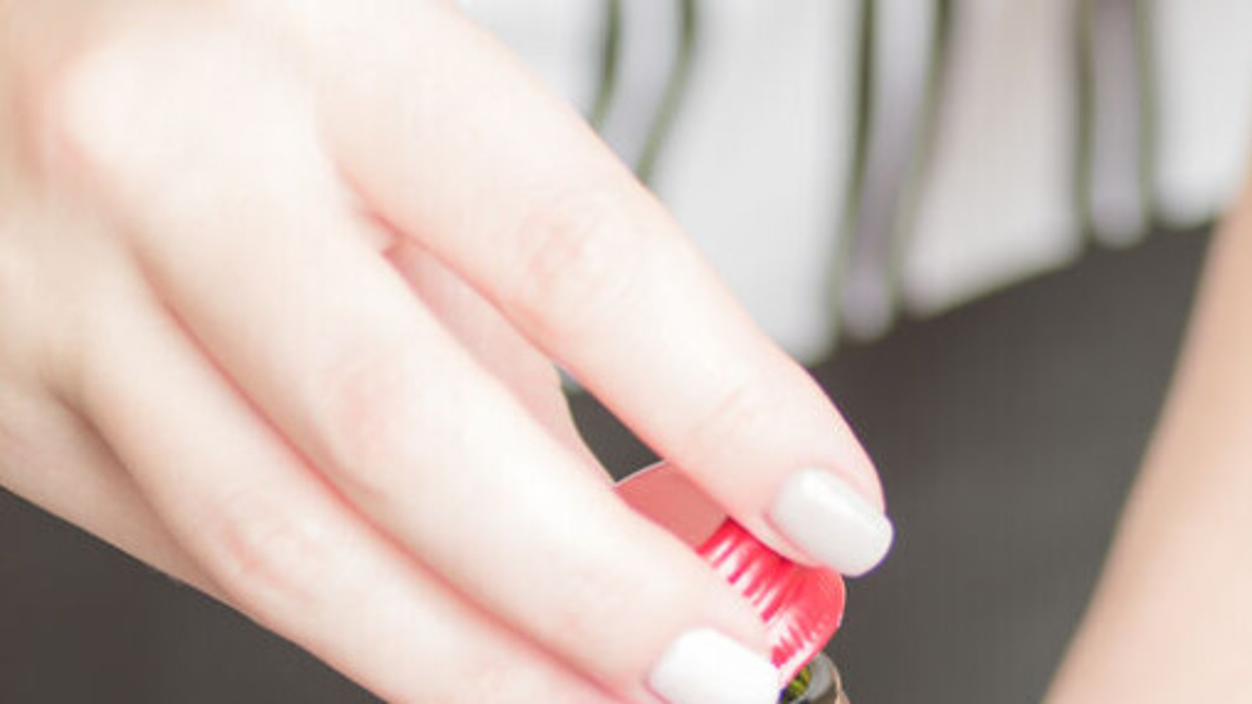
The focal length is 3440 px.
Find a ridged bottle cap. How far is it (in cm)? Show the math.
Pixel: (747, 571)
Edges: (648, 468), (813, 658)
Apparent size = √((813 - 648)² + (658 - 468)²) = 252 px
Actual size ≈ 2.8 cm
Depth = focal length × actual size / apparent size = 3440 × 2.8 / 252 = 38.2 cm
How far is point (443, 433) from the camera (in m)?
0.368
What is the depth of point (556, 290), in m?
0.372
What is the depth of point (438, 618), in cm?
38.5
